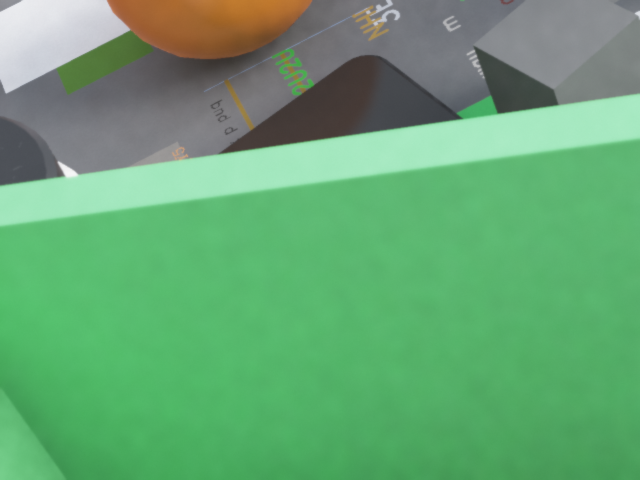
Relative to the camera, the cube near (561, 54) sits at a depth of 55.9 cm.
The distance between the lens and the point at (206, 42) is 63.0 cm.
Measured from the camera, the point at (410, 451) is 41.6 cm away.
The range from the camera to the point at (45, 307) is 39.3 cm.
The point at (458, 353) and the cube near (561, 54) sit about 19.1 cm from each other.
